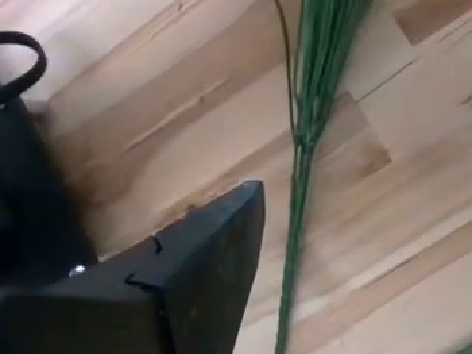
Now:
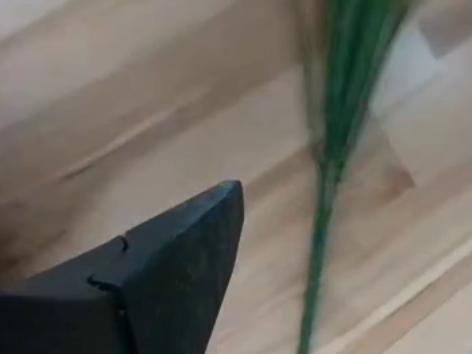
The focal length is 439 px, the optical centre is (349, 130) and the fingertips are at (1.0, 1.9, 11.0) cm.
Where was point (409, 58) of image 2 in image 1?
[385, 46]
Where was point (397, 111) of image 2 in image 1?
[375, 94]
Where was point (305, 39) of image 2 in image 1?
[289, 42]
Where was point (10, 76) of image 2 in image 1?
[107, 77]
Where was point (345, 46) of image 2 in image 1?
[308, 49]
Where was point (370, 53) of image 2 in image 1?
[333, 49]
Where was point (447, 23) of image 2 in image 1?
[422, 12]
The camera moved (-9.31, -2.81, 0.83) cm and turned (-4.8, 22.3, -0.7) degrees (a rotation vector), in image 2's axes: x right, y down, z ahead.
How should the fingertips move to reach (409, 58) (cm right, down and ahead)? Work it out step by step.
Same point in image 1: (385, 46)
Lens distortion: small
With the camera's turn undone = (385, 46) rotated by (4.8, -22.3, 0.7) degrees = (210, 1)
Parallax in x = 210 - 409 = -199 px
Pixels from centre = 210 - 349 = -139 px
Depth = (focal length * move right - pixels from centre * move ahead) / parallax = (439 * (-9.31) - (-139) * 0.83) / (-199) = (-4087.09 - (-115.37)) / (-199) = -3971.72 / (-199) = 20.0 cm
Right of the camera = (x - centre x) * depth / focal length = (409 - 349) * 20.0 / 439 = 2.7 cm
Down from the camera = (y - centre y) * depth / focal length = (58 - 130) * 20.0 / 439 = -3.3 cm
From the fingertips = (right, down, depth) - fingertips = (2.7, -3.3, 20.0) - (1.0, 1.9, 11.0) = (1.7, -5.2, 9.0) cm
If I closed now, would that point be between the fingertips? no
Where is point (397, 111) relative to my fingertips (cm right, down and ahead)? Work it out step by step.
Same point in image 1: (375, 94)
Lens distortion: small
With the camera's turn undone = (375, 94) rotated by (4.8, -22.3, 0.7) degrees = (199, 52)
Parallax in x = 199 - 397 = -198 px
Pixels from centre = 199 - 349 = -150 px
Depth = (focal length * move right - pixels from centre * move ahead) / parallax = (439 * (-9.31) - (-150) * 0.83) / (-198) = (-4087.09 - (-124.5)) / (-198) = -3962.59 / (-198) = 20.0 cm
Right of the camera = (x - centre x) * depth / focal length = (397 - 349) * 20.0 / 439 = 2.2 cm
Down from the camera = (y - centre y) * depth / focal length = (111 - 130) * 20.0 / 439 = -0.9 cm
From the fingertips = (right, down, depth) - fingertips = (2.2, -0.9, 20.0) - (1.0, 1.9, 11.0) = (1.2, -2.8, 9.0) cm
If I closed now, would that point be between the fingertips? no
